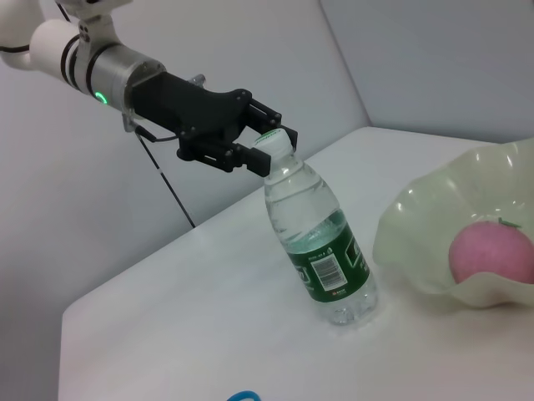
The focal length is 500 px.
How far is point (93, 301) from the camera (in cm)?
77.2
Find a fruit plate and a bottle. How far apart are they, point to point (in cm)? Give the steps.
Fruit plate: pixel (486, 184), depth ≈ 49.4 cm
Bottle: pixel (310, 225), depth ≈ 41.2 cm
Difference across the image ≈ 18.0 cm
Depth difference = 49.4 - 41.2 = 8.2 cm
Straight-line distance = √(difference across the image² + depth difference²) = √(18.0² + 8.2²) = 19.8 cm
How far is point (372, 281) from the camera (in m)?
0.45
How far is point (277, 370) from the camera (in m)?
0.45
